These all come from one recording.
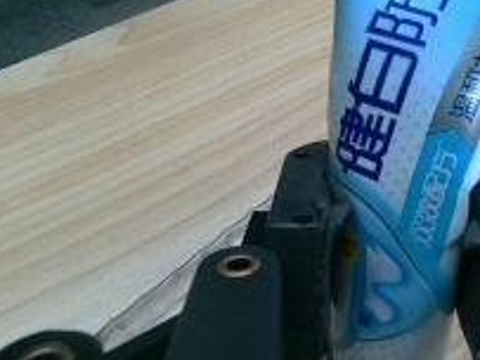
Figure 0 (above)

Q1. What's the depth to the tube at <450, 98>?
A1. About 71 mm.

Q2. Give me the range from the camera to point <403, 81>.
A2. About 73 mm.

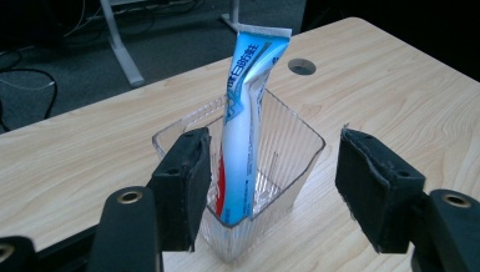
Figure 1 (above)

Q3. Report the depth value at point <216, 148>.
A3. About 270 mm.

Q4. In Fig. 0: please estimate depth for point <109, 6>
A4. About 1215 mm.

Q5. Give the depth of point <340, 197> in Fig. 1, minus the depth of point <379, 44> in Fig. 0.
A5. 232 mm.

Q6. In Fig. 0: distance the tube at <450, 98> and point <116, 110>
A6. About 213 mm.

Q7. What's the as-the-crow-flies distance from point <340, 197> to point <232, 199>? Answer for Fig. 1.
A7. About 146 mm.

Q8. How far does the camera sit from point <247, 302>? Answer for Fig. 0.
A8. About 66 mm.

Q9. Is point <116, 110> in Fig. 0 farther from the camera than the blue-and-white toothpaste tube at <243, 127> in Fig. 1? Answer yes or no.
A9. Yes.

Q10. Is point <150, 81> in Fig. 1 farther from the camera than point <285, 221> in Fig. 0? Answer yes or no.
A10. Yes.

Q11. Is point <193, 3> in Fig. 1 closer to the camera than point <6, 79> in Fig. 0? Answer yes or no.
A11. No.

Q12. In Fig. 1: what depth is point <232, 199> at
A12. About 224 mm.

